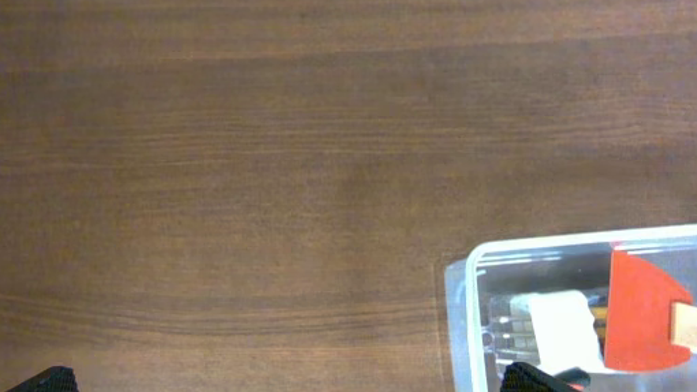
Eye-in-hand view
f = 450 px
1. find the forward offset of the orange scraper near (660, 328) from the fingertips along the approach axis
21.3 cm
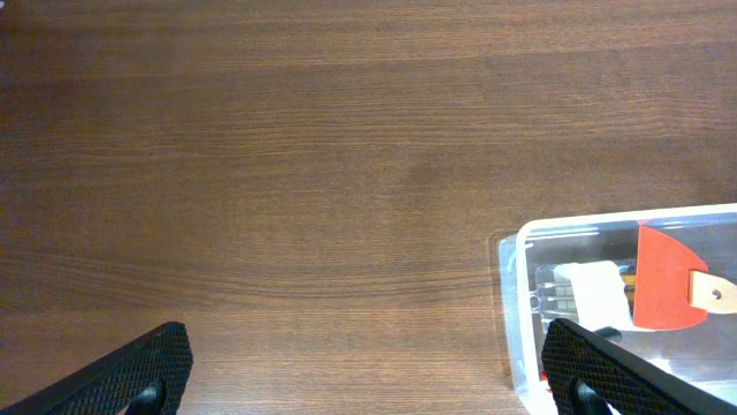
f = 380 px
2. find the forward offset of the container near (692, 352) from the fingertips along the approach axis
20.3 cm
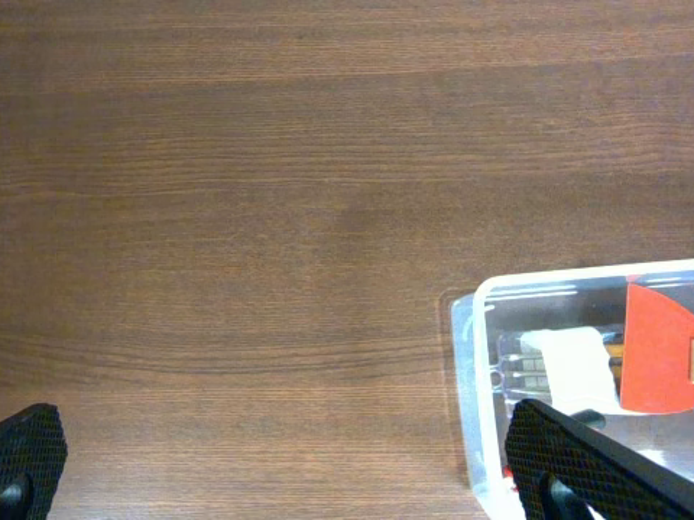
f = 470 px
3. find the forward offset of the orange scraper near (678, 367) from the fingertips along the approach axis
21.1 cm
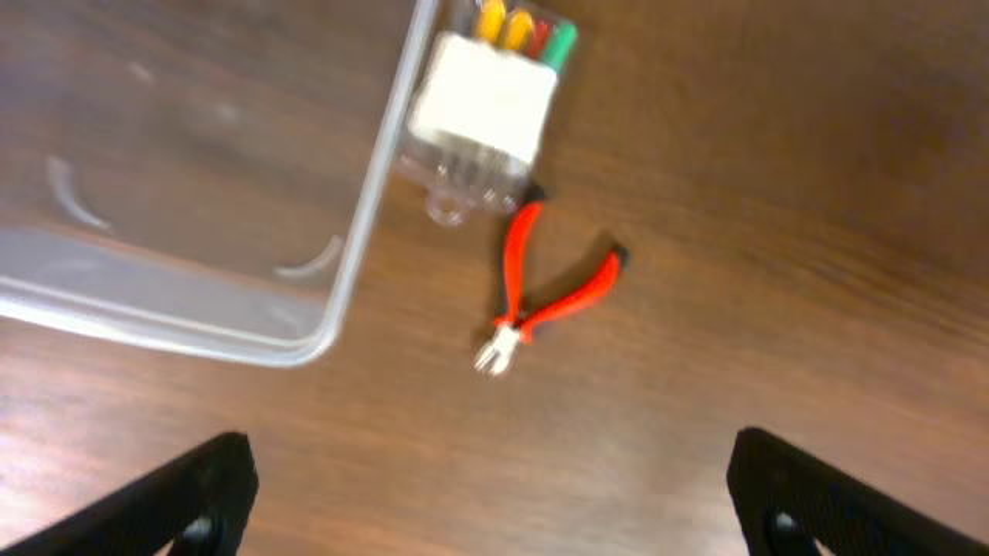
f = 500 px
4. find the forward offset of the pliers near (516, 325) from the fingertips along the approach axis
18.7 cm
